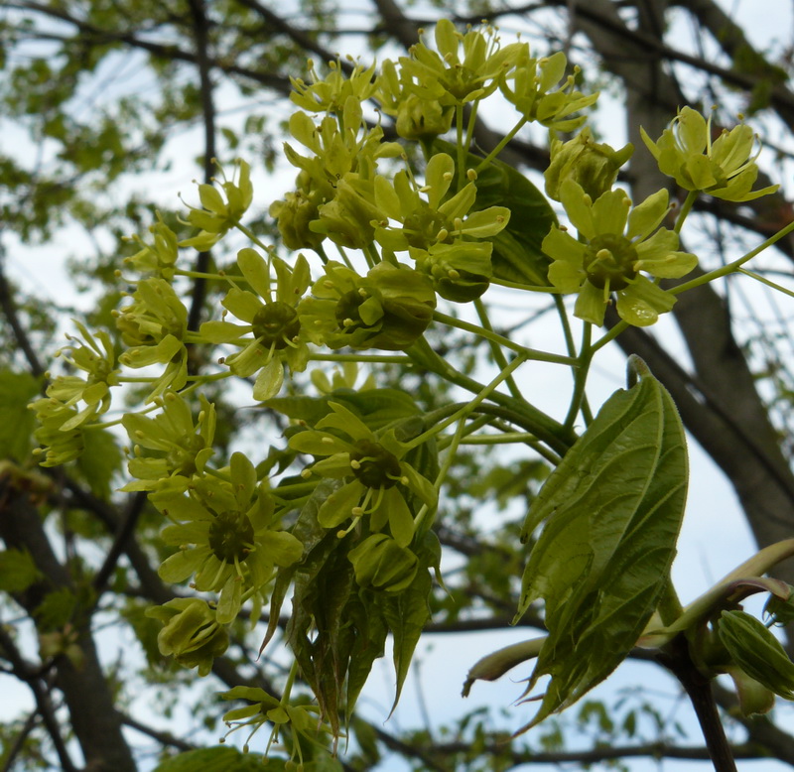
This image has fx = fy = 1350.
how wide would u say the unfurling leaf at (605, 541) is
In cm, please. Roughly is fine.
The unfurling leaf at (605, 541): about 1 centimetre.
